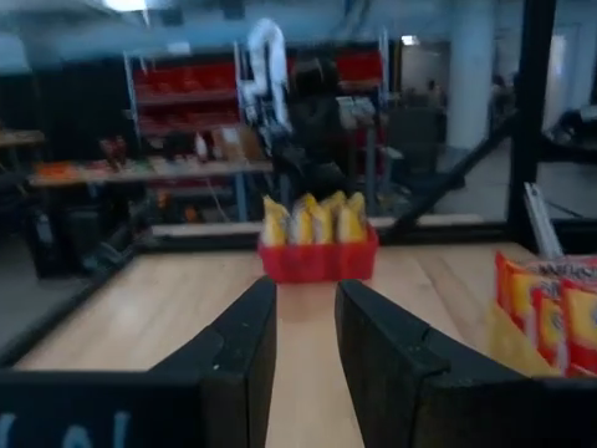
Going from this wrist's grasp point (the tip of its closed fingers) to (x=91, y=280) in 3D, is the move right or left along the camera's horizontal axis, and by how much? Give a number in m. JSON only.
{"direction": "left", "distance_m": 0.340}

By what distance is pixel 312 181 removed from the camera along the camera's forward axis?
0.69 meters

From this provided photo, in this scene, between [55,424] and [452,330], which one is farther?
[452,330]

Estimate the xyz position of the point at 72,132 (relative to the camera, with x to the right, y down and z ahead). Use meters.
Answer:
(-2.026, -0.820, 3.485)

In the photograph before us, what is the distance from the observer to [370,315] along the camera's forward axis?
0.08 metres

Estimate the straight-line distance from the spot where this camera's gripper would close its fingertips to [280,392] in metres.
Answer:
0.32

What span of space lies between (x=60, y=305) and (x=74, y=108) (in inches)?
139.77

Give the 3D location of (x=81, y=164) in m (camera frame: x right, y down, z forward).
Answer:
(-1.667, -0.453, 2.987)

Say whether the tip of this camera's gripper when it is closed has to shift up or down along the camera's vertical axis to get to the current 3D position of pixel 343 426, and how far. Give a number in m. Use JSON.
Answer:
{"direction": "down", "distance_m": 0.156}

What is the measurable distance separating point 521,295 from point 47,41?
432.4 centimetres

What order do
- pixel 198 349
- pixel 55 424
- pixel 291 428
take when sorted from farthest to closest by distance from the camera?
pixel 291 428 > pixel 198 349 > pixel 55 424

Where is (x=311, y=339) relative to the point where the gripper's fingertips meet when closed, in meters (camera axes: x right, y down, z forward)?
(0.011, 0.117, 0.372)

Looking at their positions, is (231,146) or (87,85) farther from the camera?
(87,85)

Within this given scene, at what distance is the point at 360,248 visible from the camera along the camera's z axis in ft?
2.00

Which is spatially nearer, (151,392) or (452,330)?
(151,392)

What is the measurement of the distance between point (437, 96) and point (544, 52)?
3.66 m

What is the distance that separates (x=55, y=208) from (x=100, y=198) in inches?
11.59

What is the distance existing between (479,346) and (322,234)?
257 mm

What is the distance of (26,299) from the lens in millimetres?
2415

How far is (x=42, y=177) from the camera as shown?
8.904 feet

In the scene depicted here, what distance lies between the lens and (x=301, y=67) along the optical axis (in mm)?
609

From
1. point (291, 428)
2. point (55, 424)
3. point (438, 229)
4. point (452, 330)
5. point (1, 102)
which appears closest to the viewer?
point (55, 424)

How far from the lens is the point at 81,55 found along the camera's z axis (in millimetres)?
3561

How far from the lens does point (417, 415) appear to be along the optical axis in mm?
62

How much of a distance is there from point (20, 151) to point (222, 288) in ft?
12.18

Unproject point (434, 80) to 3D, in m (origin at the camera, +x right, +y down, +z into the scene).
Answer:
(1.330, -1.411, 4.036)

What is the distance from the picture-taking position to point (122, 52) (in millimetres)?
3638
